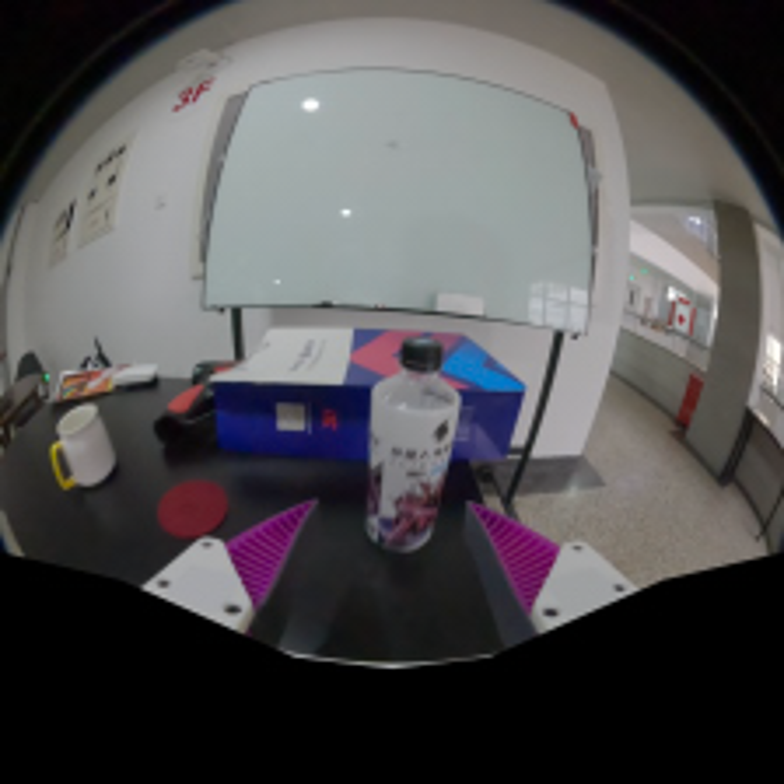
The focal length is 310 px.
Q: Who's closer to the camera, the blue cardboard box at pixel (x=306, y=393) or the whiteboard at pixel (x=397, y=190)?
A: blue cardboard box
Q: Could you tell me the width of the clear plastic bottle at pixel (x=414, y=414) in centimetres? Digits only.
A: 5.7
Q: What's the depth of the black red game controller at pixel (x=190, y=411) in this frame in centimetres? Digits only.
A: 37.9
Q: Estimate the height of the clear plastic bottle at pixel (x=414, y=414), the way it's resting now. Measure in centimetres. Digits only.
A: 18.7
